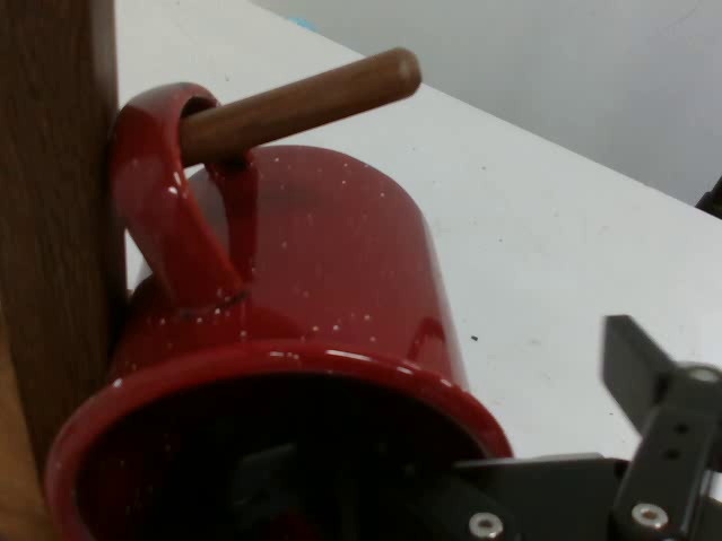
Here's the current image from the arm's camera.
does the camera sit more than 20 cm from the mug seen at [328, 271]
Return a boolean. False
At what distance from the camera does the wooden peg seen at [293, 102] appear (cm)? Roughly 12.9 cm
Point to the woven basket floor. I can't see the woven basket floor here.
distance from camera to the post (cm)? Roughly 13.0 cm
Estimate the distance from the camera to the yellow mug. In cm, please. The camera can't see the yellow mug from here.
